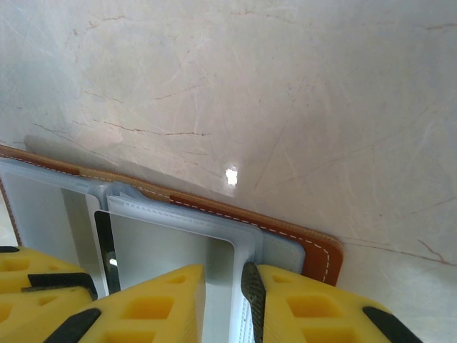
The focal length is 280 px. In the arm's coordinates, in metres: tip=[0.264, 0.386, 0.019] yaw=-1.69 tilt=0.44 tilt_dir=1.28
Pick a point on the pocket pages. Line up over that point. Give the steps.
Pocket pages: at (165, 244)
Spot straight below the gripper: (231, 276)
Error right in the picture ≈ -0.025 m
Error up in the picture ≈ 0.007 m
Picture right, in the arm's axes = (cos(yaw), sin(yaw)) = (cos(-1.69), sin(-1.69)) = (-0.119, -0.993)
Picture up, in the arm's axes = (-sin(yaw), cos(yaw)) = (0.993, -0.119)
Move = error right × picture right + error up × picture up = -0.025 × (-0.119, -0.993) + 0.007 × (0.993, -0.119) = (0.010, 0.024) m
Goal = tip + move = (0.264, 0.386) + (0.010, 0.024) = (0.274, 0.410) m
Distance to move = √(0.010² + 0.024²) = 0.026 m
Lined up already (within 0.02 m)? 0.026 ≥ 0.02, so no
